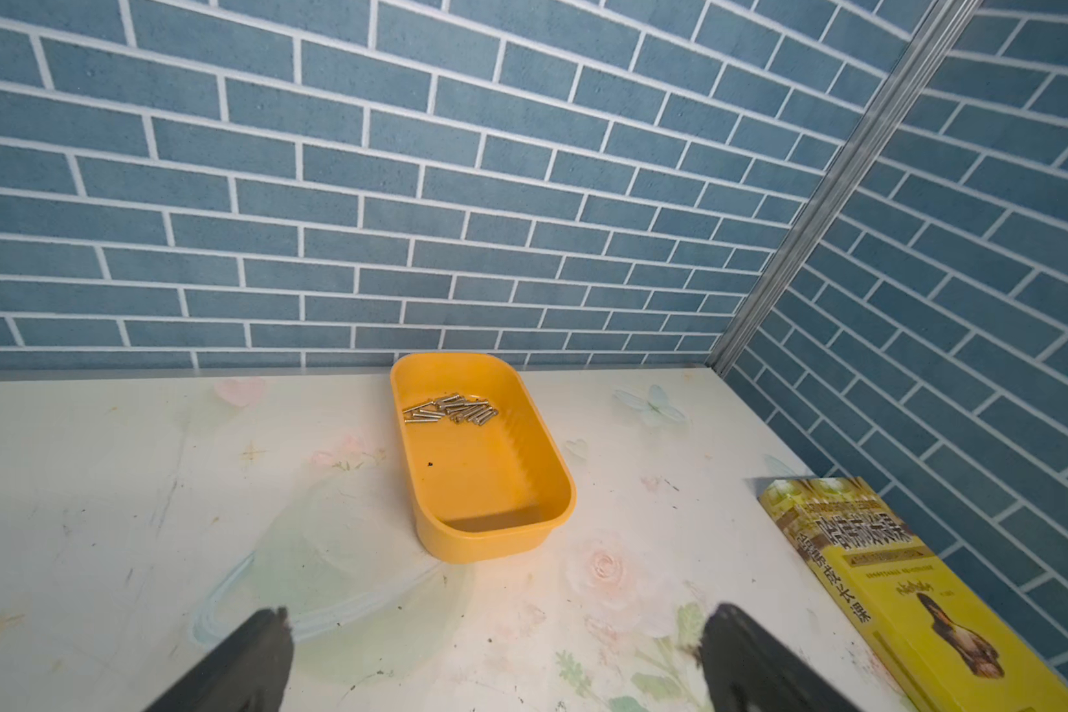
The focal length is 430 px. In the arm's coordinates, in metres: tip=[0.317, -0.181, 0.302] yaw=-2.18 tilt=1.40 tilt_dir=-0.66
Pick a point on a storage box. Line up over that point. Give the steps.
Storage box: at (492, 488)
Spot straight below the gripper: below the image
Gap right in the image ≈ 0.078 m
Gap up in the image ≈ 0.274 m
Image right, in the arm's axes = (cos(yaw), sin(yaw)) = (cos(-2.18), sin(-2.18)) = (-0.572, -0.820)
Image up, in the arm's axes = (-sin(yaw), cos(yaw)) = (0.820, -0.572)
Move = gap right · image right + gap up · image up = 0.078 · (-0.572, -0.820) + 0.274 · (0.820, -0.572) = (0.180, -0.221) m
Goal = tip + move = (0.317, -0.181) + (0.180, -0.221) = (0.497, -0.402) m
Distance to move = √(0.180² + (-0.221)²) = 0.285 m
Lined up before the move (within 0.02 m)? 0.285 ≥ 0.02, so no
